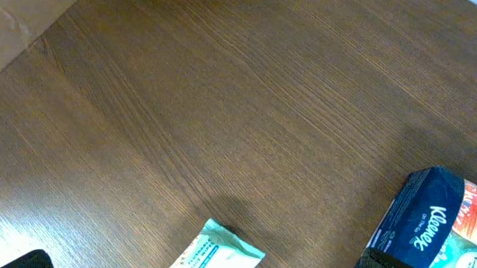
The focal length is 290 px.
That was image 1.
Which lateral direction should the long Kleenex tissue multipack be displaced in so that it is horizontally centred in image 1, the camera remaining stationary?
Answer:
left
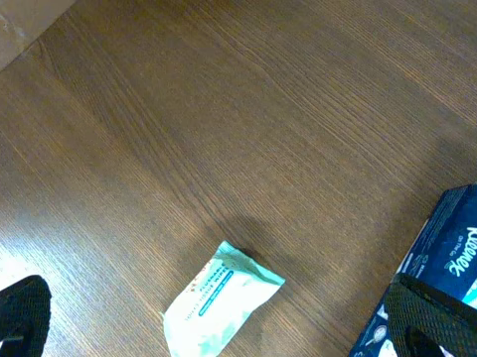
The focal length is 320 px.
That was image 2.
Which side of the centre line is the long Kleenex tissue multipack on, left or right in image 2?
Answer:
right
